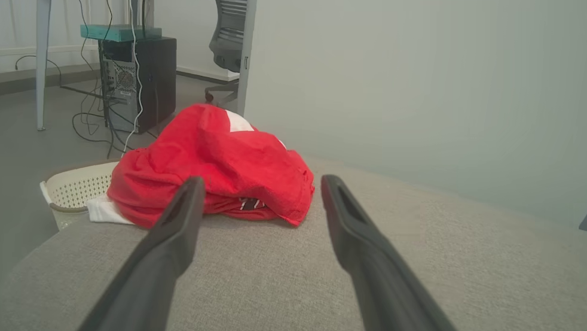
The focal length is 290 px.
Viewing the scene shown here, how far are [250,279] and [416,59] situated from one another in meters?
0.677

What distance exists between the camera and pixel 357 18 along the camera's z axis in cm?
73.1

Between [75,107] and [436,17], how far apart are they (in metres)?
1.869

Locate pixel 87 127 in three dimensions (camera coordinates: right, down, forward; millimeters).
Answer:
(-1063, -199, 1423)

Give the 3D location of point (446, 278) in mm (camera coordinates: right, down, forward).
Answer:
(157, 116, 316)

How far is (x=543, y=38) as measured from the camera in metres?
0.662

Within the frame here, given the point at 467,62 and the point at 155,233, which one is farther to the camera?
the point at 467,62

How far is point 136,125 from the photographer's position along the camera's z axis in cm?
133.5

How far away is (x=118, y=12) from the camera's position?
86.28 inches

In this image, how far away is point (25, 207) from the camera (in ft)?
2.818

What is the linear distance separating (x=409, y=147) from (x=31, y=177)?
1.302 meters

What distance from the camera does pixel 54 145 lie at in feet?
3.993

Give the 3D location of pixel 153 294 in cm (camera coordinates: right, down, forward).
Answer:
(-3.1, 2.9, 6.3)

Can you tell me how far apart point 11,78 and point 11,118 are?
0.531m

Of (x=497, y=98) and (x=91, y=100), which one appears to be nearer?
(x=497, y=98)

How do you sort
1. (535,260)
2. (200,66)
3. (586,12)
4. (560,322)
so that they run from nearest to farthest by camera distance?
(560,322) < (535,260) < (586,12) < (200,66)

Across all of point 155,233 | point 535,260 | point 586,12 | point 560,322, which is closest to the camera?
point 155,233

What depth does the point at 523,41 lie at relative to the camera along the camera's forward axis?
2.207 feet

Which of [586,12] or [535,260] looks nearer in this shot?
[535,260]

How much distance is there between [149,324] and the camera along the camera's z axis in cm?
6.0

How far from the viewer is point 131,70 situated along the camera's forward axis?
1.227m

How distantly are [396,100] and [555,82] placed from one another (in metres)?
0.337

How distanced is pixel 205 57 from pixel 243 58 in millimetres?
2164
